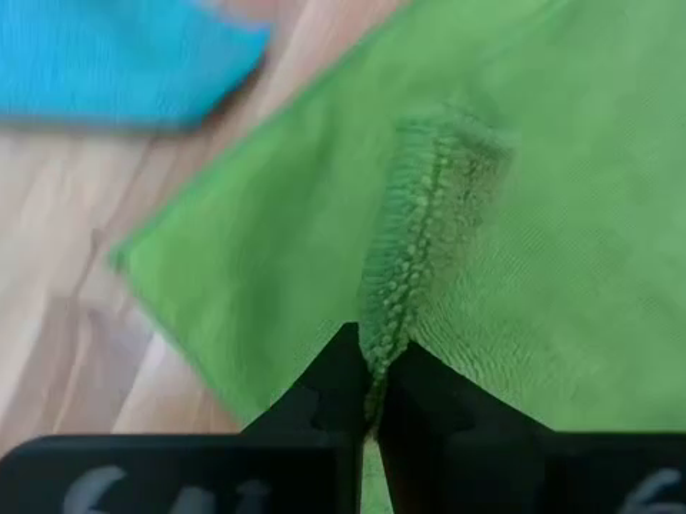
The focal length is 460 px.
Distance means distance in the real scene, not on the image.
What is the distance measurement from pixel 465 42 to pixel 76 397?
0.20 m

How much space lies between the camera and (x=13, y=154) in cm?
16.6

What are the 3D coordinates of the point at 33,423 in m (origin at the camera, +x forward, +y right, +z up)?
(0.146, -0.103, -0.055)

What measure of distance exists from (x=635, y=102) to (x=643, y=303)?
3.43 inches

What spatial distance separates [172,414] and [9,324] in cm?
6.5

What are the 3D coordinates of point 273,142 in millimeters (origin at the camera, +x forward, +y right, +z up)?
(177, -27, 44)

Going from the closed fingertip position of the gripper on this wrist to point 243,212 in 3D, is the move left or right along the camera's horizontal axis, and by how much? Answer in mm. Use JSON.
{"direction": "left", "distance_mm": 41}

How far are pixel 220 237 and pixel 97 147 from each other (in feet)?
0.20

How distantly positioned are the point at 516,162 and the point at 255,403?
138 mm

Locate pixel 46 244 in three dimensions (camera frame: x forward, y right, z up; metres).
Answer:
(0.160, -0.107, 0.004)

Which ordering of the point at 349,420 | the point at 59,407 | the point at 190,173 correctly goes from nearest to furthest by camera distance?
the point at 349,420
the point at 59,407
the point at 190,173

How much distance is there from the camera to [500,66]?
0.657 ft

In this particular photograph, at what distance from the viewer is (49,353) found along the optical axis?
152mm

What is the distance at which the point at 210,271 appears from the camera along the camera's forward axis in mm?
164

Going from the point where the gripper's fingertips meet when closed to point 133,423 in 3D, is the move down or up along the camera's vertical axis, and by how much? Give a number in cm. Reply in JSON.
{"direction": "down", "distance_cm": 3.6}

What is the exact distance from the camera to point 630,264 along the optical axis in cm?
18.8

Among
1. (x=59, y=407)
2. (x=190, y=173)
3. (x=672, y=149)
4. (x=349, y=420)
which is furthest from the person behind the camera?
(x=672, y=149)

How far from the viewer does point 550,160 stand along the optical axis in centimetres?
19.3

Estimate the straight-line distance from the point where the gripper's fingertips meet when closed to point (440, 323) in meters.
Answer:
0.07

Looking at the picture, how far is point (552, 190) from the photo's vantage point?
7.49 inches

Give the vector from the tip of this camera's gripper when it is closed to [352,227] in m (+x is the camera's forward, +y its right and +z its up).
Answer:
(0.064, -0.001, 0.031)

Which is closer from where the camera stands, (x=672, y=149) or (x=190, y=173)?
(x=190, y=173)

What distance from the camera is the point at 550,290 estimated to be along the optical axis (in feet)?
0.59

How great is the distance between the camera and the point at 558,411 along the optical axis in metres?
0.17

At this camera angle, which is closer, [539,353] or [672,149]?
[539,353]

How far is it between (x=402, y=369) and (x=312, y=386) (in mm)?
17
